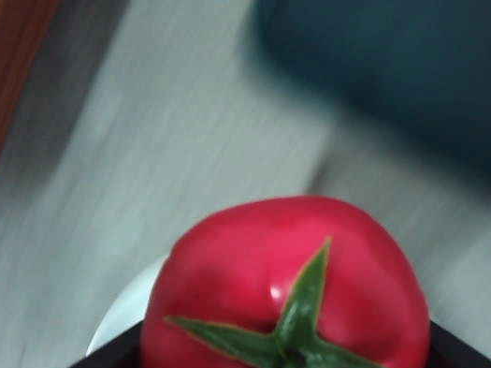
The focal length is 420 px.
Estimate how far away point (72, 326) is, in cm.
22.3
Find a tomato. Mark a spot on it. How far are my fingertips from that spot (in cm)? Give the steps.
Where the fingertips would meet: pixel (284, 325), depth ≈ 12.3 cm
Tomato: pixel (285, 336), depth ≈ 8.7 cm
Ahead = object depth - fingertip depth = 8.7 - 12.3 = -3.6 cm
Right of the fingertips ≈ 0.0 cm
Down from the fingertips ≈ -0.6 cm
Straight-line distance = sqrt(ahead^2 + right^2 + down^2) = sqrt((-3.6)^2 + 0.0^2 + (-0.6)^2) = 3.6 cm
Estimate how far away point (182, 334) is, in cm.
9.0
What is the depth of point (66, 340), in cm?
22.4
